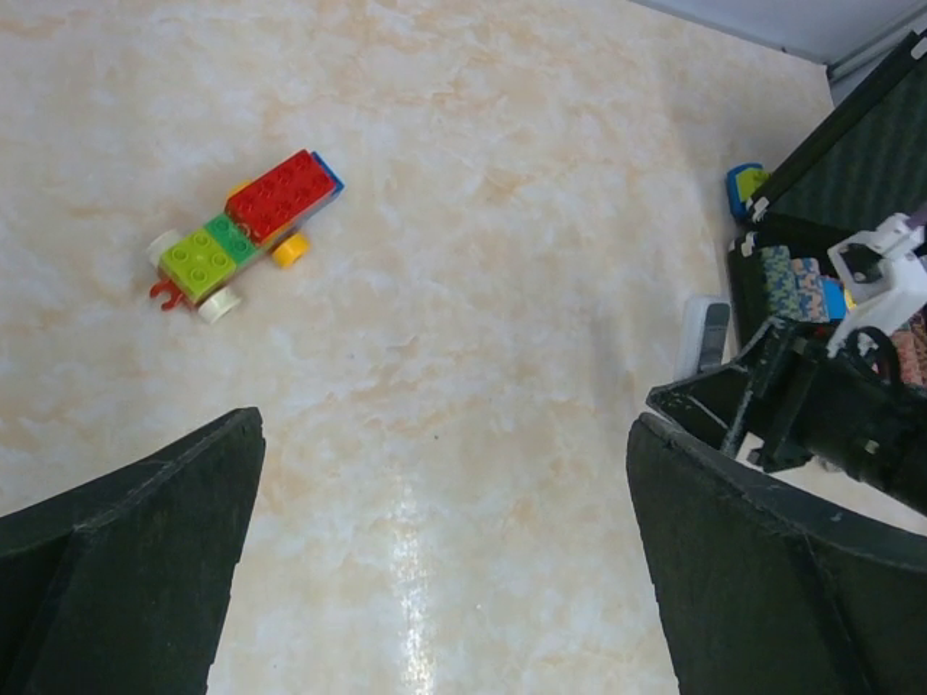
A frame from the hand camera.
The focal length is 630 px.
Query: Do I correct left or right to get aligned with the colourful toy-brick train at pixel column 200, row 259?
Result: Left.
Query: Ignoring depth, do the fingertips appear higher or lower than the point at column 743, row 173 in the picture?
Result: Lower.
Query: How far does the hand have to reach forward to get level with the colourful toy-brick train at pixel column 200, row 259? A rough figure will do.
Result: 20 cm.
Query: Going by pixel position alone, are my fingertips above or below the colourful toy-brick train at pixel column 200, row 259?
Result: Below.
